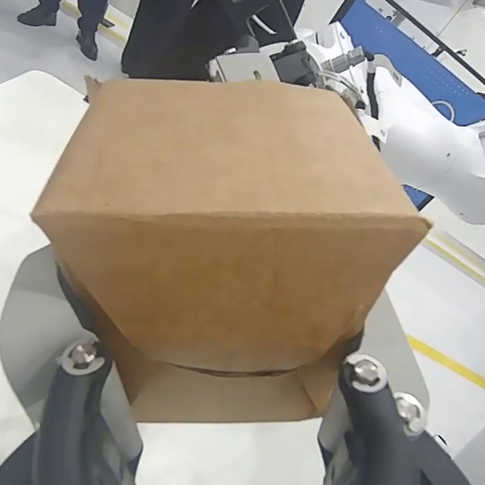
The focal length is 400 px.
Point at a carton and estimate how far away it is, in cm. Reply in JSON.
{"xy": [227, 221], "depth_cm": 6.9}
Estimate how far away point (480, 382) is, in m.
2.167
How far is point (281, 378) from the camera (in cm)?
11.1
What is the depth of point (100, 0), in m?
1.933
